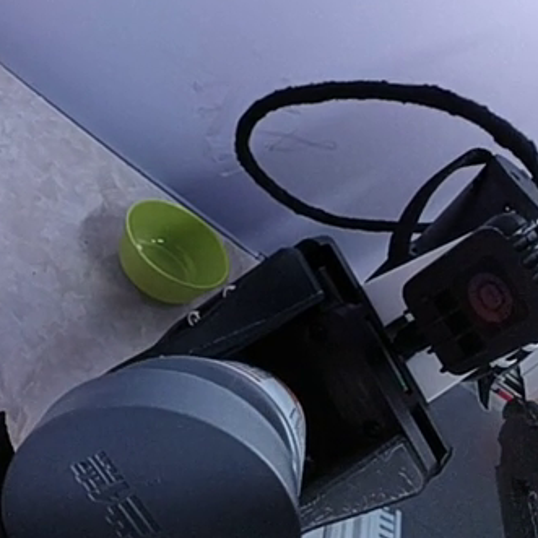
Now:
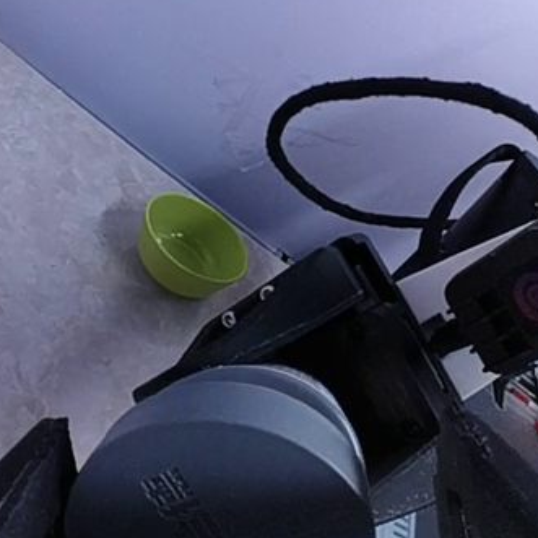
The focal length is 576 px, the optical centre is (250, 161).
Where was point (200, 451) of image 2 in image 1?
moved
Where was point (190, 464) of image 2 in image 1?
moved
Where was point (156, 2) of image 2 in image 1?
[136, 8]
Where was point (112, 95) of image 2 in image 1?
[93, 101]
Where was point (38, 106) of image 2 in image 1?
[18, 113]
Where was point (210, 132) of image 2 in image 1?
[191, 137]
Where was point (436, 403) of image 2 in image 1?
moved
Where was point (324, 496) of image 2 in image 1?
moved
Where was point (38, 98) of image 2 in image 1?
[18, 105]
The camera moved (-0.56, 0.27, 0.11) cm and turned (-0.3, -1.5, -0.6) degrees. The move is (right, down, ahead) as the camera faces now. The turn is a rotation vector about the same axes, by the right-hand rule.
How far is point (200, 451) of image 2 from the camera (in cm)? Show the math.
Same point in image 1: it moved, so can't triangulate
Depth: about 7.5 cm
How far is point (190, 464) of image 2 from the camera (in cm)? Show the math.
Same point in image 1: it moved, so can't triangulate
Depth: about 7.5 cm
